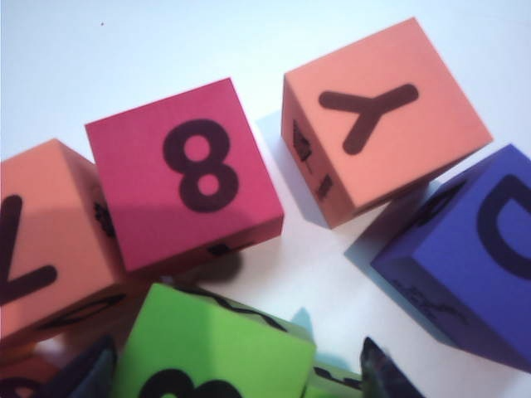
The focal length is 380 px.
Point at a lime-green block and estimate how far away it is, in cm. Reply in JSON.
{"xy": [217, 349], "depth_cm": 10.6}
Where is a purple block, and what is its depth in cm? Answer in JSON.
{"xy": [465, 249], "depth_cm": 11.2}
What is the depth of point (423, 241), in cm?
11.4
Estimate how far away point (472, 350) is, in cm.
13.9
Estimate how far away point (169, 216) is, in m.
0.114
